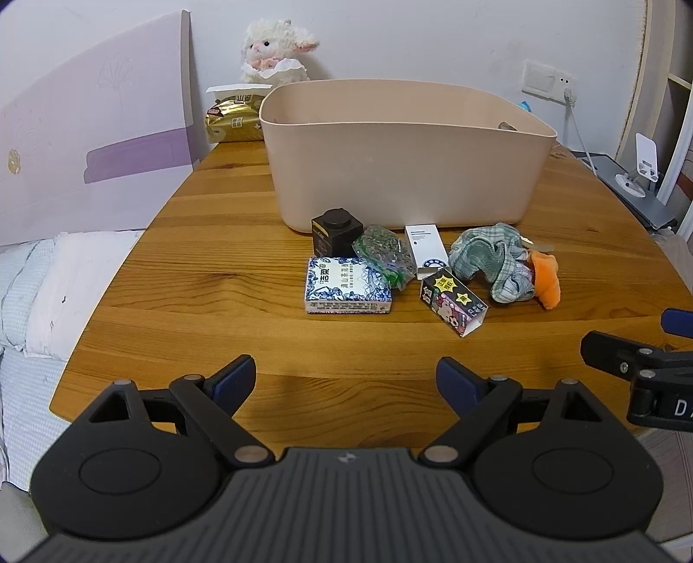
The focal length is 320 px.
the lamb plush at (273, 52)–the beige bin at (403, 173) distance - 46.3 cm.
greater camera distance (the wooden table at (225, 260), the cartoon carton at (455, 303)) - The wooden table.
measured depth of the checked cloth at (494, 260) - 24.1 cm.
